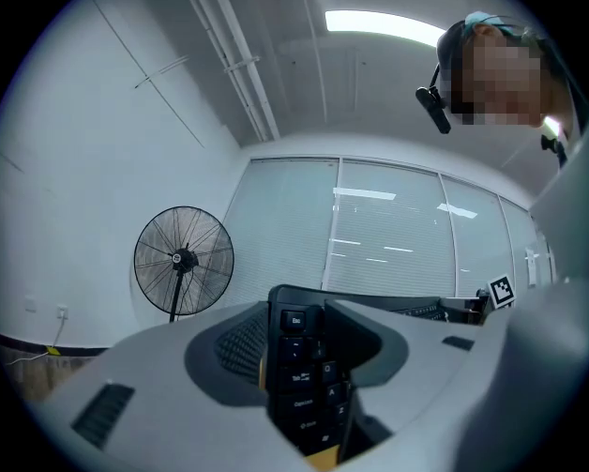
### what is distance of the spot at pixel (200, 192) to the camera
In centimetres, please. No need to be exact.
around 124 centimeters

### Depth of the standing fan @ (182, 259) from the viewer (centimetres)? No need to be exact. If something is missing from the image, reply 'none'.
around 83 centimeters

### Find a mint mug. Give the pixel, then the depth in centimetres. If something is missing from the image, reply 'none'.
none

